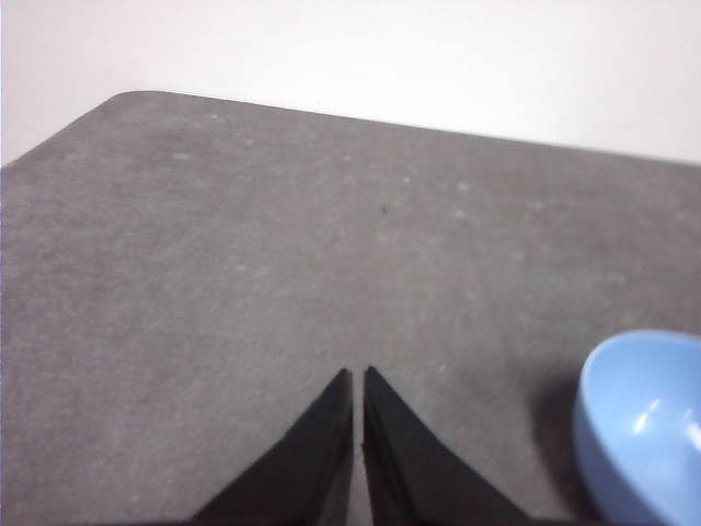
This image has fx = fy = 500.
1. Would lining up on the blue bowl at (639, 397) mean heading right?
yes
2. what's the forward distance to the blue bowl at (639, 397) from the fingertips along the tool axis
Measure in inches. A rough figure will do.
around 5 inches
